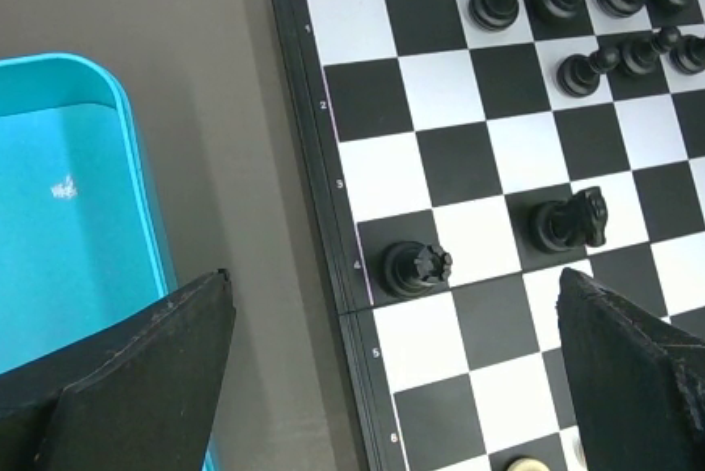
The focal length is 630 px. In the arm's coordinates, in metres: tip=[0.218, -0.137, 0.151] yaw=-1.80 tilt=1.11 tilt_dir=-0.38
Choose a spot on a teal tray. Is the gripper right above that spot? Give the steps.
Teal tray: at (8, 238)
Spot straight below the gripper: (307, 314)
Error right in the image ~ -0.122 m
Error up in the image ~ 0.028 m
Image right, in the arm's axes = (cos(yaw), sin(yaw)) = (cos(-1.80), sin(-1.80)) = (-0.227, -0.974)
Image up, in the arm's axes = (-sin(yaw), cos(yaw)) = (0.974, -0.227)
Move = error right * image right + error up * image up = -0.122 * (-0.227, -0.974) + 0.028 * (0.974, -0.227) = (0.055, 0.112) m
New position = tip + move = (0.218, -0.137) + (0.055, 0.112) = (0.273, -0.025) m
Length of the move = sqrt(0.055**2 + 0.112**2) = 0.125 m
Lined up (within 0.02 m)? 0.125 >= 0.02, so no
